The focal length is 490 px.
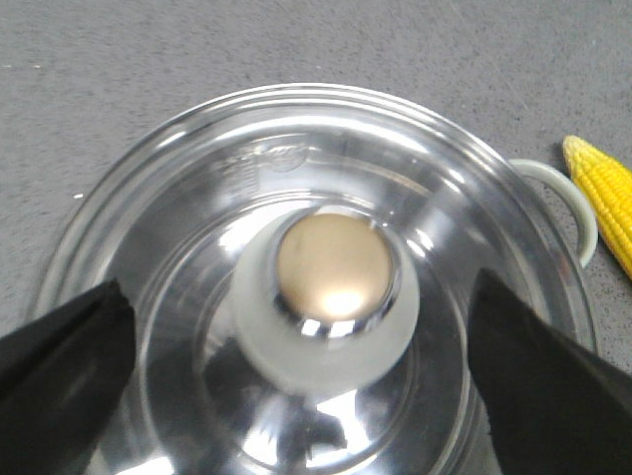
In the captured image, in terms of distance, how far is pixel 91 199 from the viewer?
21.9cm

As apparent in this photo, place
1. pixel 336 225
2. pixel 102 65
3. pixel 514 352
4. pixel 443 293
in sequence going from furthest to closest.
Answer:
pixel 102 65
pixel 443 293
pixel 336 225
pixel 514 352

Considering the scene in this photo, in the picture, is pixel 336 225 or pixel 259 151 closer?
pixel 336 225

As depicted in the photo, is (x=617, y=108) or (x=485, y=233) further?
(x=617, y=108)

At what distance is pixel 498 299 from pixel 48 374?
78 millimetres

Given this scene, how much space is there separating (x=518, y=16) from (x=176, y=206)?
412 mm

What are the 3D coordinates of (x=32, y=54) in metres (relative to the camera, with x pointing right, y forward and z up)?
(-0.251, 0.428, 0.162)

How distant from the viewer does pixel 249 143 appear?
0.854 ft

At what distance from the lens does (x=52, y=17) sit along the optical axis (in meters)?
0.448

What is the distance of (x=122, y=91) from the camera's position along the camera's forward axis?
417 millimetres

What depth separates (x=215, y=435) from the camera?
0.856 ft

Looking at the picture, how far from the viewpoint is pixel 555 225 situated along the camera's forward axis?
234 mm

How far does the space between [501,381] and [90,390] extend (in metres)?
0.072

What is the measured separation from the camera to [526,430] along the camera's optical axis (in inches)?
3.24

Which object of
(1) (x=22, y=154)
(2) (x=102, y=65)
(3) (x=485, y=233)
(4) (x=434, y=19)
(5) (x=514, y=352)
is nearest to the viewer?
(5) (x=514, y=352)

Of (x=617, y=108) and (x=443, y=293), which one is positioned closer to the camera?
(x=443, y=293)

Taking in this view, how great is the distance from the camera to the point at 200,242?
28.5 cm

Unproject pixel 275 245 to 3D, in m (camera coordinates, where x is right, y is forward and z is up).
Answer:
(-0.014, 0.164, -0.003)

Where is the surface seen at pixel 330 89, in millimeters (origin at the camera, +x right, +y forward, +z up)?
(8, 252, 77)

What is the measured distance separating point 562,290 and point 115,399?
0.197 meters

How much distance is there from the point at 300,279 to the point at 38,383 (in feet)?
0.301

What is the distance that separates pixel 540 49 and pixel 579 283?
331 mm

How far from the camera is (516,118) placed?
431 millimetres
